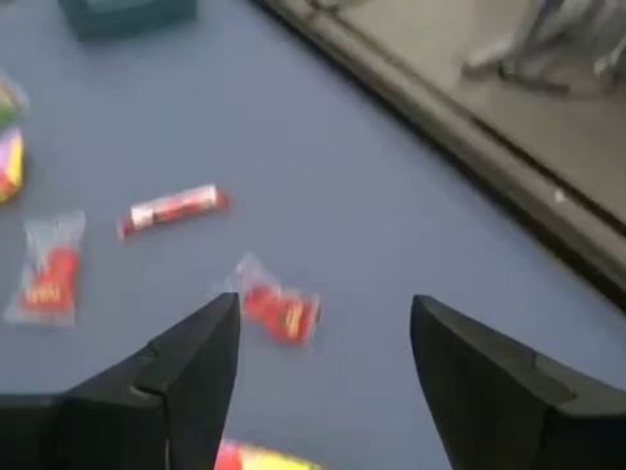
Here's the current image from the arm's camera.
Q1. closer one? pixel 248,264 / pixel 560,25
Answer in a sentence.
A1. It looks like pixel 248,264 is nearer.

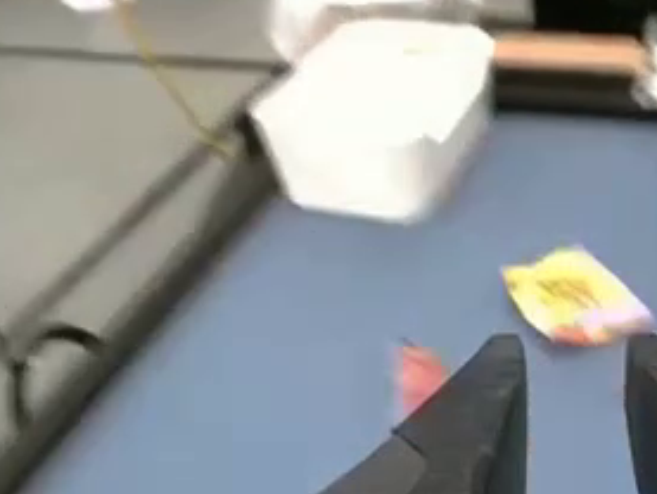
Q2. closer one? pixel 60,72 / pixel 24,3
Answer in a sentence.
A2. It looks like pixel 60,72 is nearer.

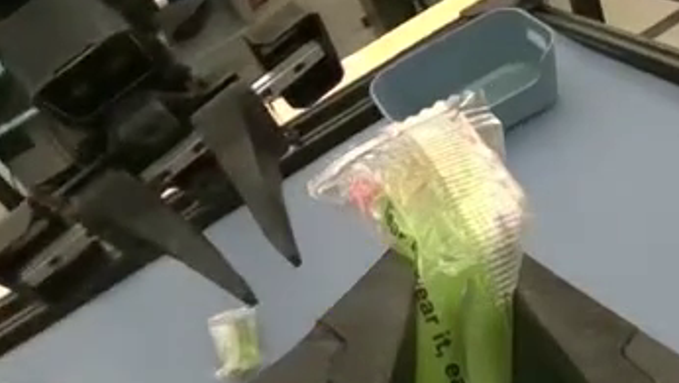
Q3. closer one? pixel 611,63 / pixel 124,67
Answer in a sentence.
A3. It looks like pixel 124,67 is nearer.

